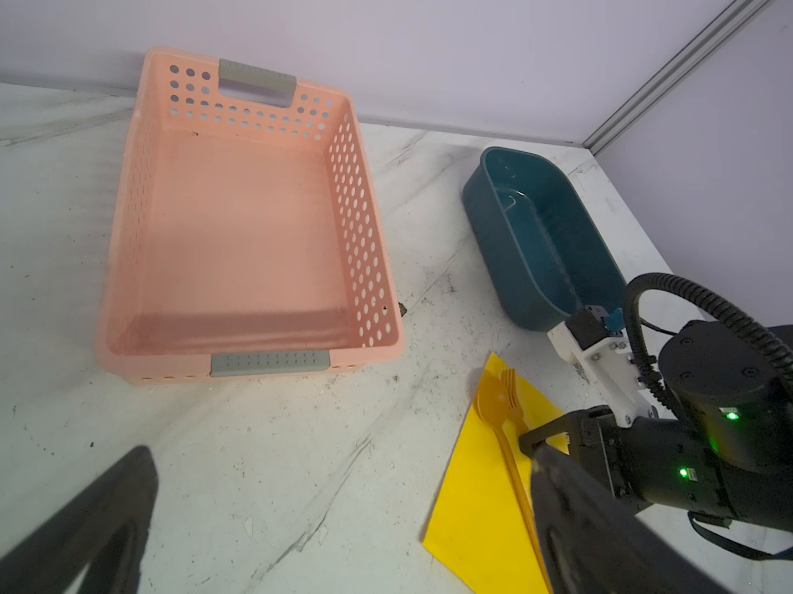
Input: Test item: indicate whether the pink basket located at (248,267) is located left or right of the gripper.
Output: left
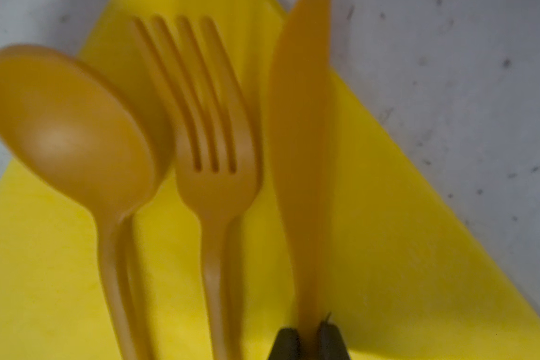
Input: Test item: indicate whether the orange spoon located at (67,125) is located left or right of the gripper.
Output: left
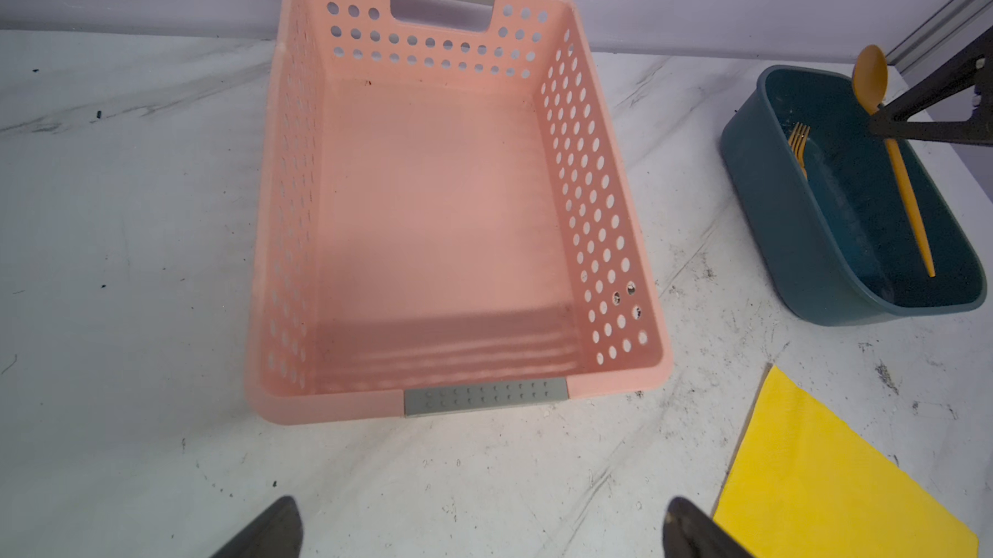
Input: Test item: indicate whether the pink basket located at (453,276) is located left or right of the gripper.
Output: left
